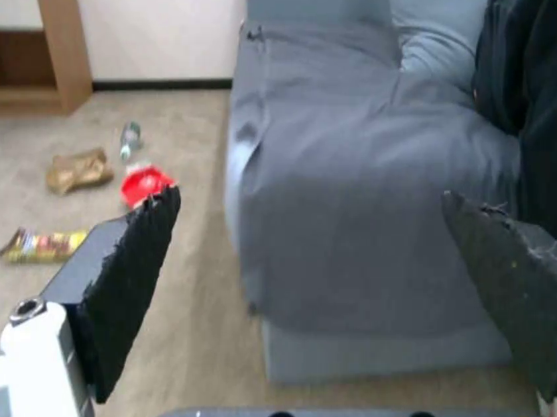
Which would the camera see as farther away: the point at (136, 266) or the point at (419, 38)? point at (419, 38)
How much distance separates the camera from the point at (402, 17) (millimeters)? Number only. 744
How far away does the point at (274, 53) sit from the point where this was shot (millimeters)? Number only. 763
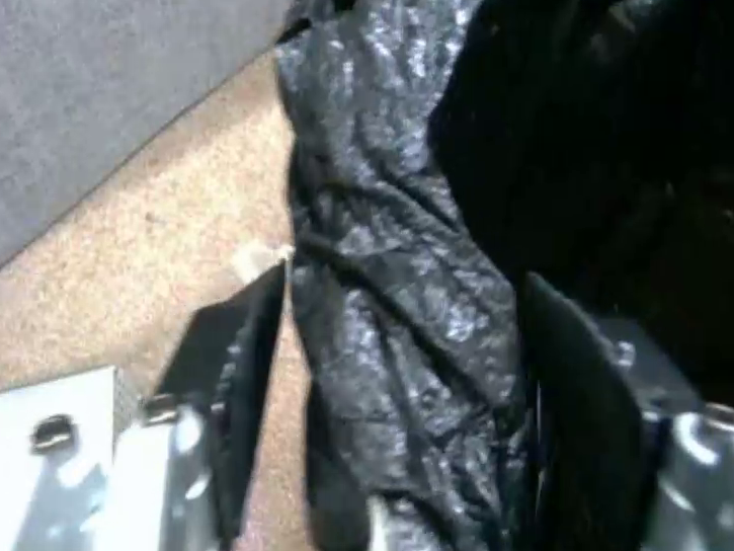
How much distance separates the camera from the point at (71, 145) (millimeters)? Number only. 375
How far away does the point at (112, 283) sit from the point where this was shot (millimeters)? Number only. 361
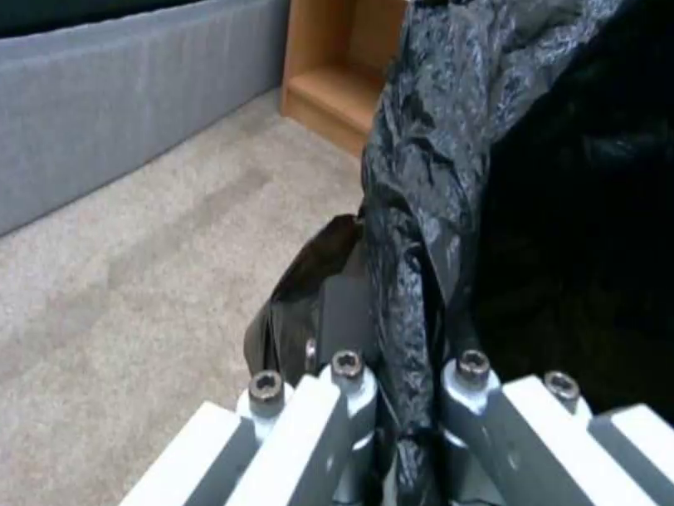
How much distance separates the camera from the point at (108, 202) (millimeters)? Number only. 655
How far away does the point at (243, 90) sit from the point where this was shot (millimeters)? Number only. 931
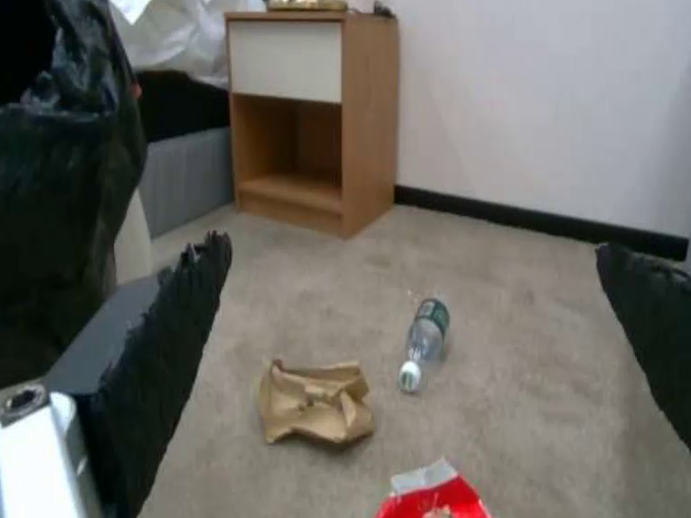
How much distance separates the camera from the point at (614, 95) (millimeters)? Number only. 1069
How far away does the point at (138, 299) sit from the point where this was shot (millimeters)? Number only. 93
